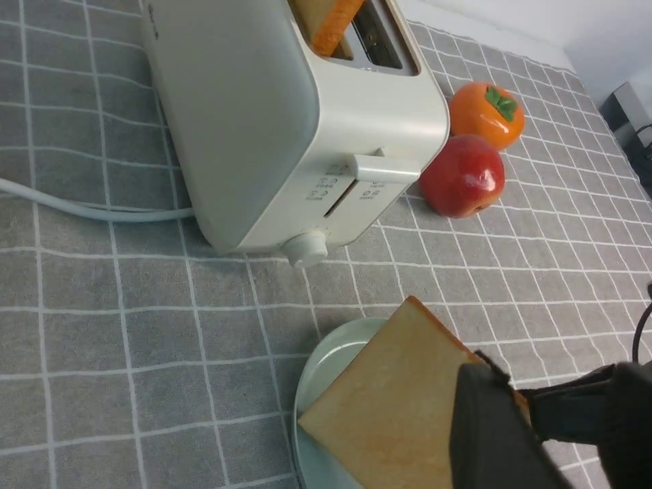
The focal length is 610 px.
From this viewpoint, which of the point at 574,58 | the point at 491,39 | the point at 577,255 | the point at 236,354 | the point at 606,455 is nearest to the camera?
the point at 606,455

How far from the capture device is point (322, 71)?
336mm

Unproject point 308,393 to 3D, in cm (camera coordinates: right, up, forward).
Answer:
(-1.2, -10.5, 42.8)

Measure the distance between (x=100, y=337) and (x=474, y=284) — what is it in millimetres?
381

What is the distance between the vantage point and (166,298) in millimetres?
403

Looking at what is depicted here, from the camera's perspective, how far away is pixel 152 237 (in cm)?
41.9

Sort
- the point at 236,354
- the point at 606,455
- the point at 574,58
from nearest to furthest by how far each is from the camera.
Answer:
the point at 606,455
the point at 236,354
the point at 574,58

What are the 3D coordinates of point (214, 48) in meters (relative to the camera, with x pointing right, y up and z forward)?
(-0.071, 0.124, 0.389)

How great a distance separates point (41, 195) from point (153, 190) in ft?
0.26

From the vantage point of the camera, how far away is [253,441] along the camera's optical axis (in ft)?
1.29

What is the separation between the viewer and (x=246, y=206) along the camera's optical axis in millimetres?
379

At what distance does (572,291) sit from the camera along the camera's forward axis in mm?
728

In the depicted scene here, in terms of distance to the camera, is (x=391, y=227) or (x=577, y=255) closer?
(x=391, y=227)

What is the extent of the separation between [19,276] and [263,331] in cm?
16.3

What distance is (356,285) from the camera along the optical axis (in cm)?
51.9

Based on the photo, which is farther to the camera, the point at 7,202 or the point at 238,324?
the point at 238,324

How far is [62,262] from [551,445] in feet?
1.47

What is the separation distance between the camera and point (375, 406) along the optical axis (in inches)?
15.20

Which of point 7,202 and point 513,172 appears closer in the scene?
point 7,202

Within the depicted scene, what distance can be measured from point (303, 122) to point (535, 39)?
75.2 centimetres

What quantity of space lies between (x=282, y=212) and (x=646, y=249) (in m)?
0.72

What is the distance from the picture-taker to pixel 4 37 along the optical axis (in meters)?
0.42

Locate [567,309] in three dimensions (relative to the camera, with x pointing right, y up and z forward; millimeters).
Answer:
(274, -74, 703)
